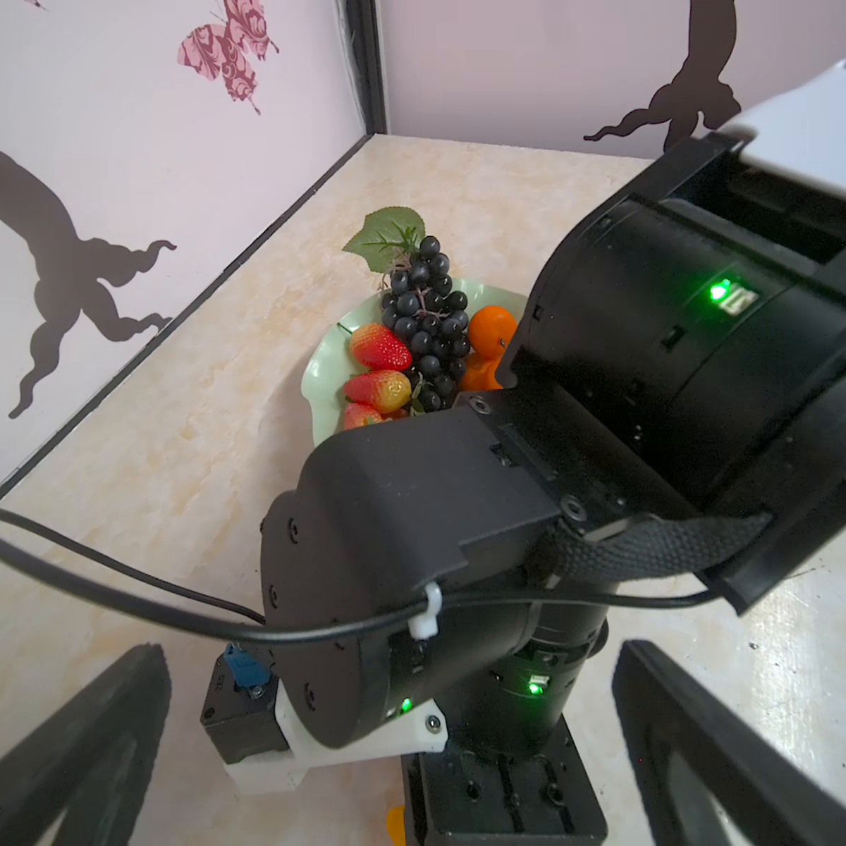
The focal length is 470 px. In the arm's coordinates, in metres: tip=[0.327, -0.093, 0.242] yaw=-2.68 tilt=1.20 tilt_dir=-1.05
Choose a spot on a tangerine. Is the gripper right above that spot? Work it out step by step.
Tangerine: at (493, 326)
Where the gripper would land: (389, 687)
Gap right in the picture: about 0.072 m
Gap up in the picture: about 0.286 m
Picture right, in the arm's axes = (cos(yaw), sin(yaw)) = (cos(-2.68), sin(-2.68)) = (-0.895, -0.445)
Picture up, in the arm's axes = (-sin(yaw), cos(yaw)) = (0.445, -0.895)
Move = gap right * picture right + gap up * picture up = 0.072 * (-0.895, -0.445) + 0.286 * (0.445, -0.895) = (0.063, -0.288) m
Target = tip + move = (0.327, -0.093) + (0.063, -0.288) = (0.390, -0.381) m
Distance to move = sqrt(0.063^2 + (-0.288)^2) = 0.295 m
Lined up (within 0.02 m)? 0.295 >= 0.02, so no
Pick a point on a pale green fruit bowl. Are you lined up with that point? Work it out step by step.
Pale green fruit bowl: at (321, 374)
Where the gripper would land: (389, 687)
Gap right in the picture: about -0.079 m
Gap up in the picture: about 0.264 m
Picture right, in the arm's axes = (cos(yaw), sin(yaw)) = (cos(-2.68), sin(-2.68)) = (-0.895, -0.445)
Picture up, in the arm's axes = (-sin(yaw), cos(yaw)) = (0.445, -0.895)
Move = gap right * picture right + gap up * picture up = -0.079 * (-0.895, -0.445) + 0.264 * (0.445, -0.895) = (0.188, -0.201) m
Target = tip + move = (0.327, -0.093) + (0.188, -0.201) = (0.515, -0.294) m
Distance to move = sqrt(0.188^2 + (-0.201)^2) = 0.275 m
Lined up (within 0.02 m)? 0.275 >= 0.02, so no
